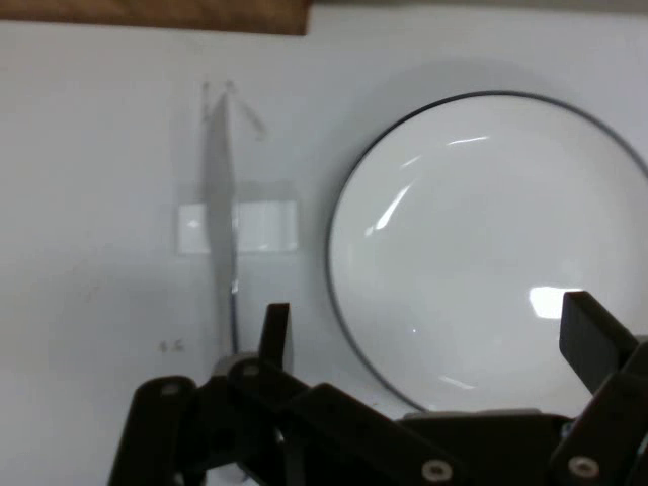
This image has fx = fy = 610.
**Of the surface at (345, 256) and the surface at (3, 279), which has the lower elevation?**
the surface at (3, 279)

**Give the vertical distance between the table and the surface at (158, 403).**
~24.6cm

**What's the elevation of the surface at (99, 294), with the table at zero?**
~0.0cm

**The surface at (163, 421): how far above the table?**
~25.2cm

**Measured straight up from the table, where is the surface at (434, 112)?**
~3.1cm

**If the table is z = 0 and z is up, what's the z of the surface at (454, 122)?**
~2.5cm

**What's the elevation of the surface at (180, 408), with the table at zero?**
~24.8cm

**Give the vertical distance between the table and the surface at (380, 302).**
~1.6cm

